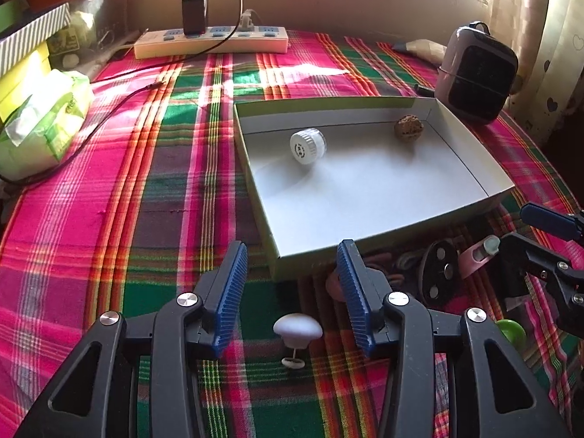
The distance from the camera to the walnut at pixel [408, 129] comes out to 252 mm.
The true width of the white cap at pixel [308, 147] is 30 mm.
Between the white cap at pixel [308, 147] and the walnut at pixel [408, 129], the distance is 117 mm.
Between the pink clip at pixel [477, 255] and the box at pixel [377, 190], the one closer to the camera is the pink clip.
